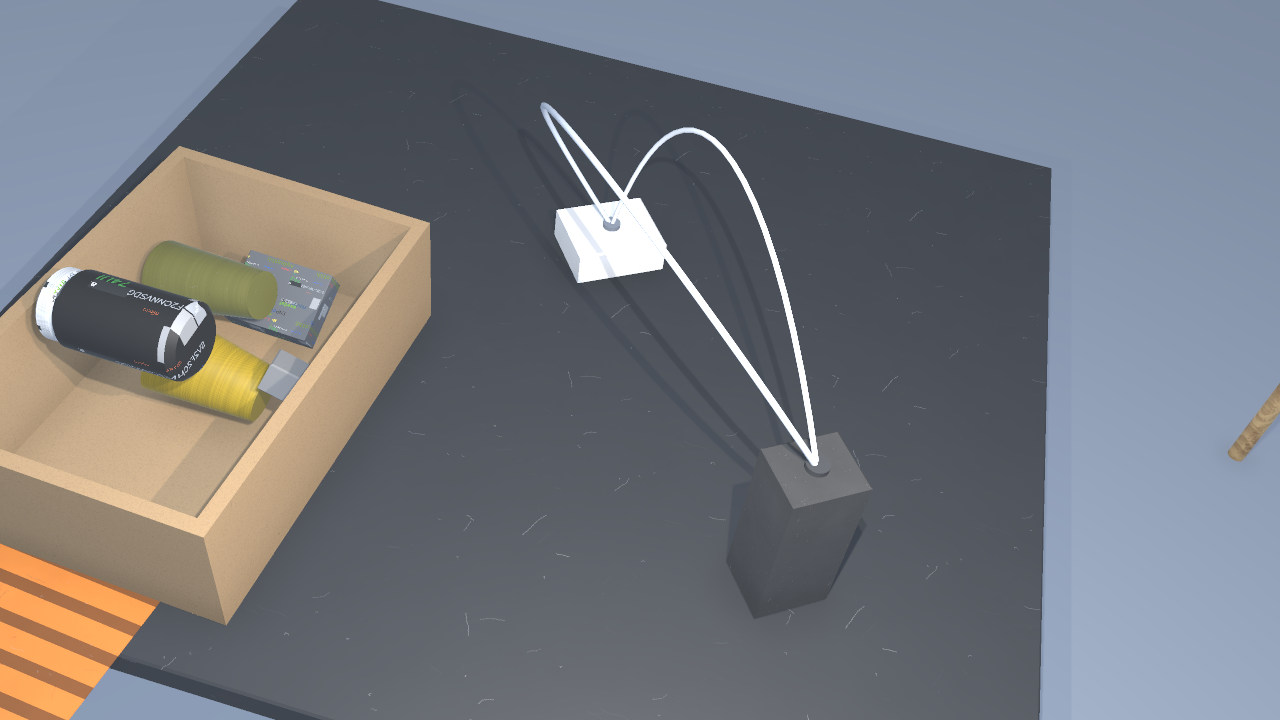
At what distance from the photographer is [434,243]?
1258 mm

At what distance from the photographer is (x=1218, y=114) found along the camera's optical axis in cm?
283.4

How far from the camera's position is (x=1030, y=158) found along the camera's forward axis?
261.2 centimetres

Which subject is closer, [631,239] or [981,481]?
[981,481]

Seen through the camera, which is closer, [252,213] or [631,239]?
[252,213]

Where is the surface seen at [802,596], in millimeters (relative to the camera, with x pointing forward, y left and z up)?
(987, -136, -198)

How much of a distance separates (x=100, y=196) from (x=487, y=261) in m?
1.26

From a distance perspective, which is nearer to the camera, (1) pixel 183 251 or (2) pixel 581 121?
(1) pixel 183 251

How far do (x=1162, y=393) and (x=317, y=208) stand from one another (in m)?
1.64

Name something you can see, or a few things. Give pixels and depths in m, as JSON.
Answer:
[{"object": "cup", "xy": [211, 280], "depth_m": 1.078}, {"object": "block", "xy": [282, 375], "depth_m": 0.994}]

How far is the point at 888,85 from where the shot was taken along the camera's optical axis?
2.75m

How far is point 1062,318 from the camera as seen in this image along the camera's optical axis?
225.6 centimetres

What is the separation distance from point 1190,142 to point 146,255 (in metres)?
2.41

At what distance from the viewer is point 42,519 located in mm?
898

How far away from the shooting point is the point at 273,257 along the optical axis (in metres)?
1.13

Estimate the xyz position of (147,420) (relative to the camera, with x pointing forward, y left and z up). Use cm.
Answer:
(104.9, 43.7, -5.4)

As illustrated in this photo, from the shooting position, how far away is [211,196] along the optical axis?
114.6 centimetres

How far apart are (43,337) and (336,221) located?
0.890 ft
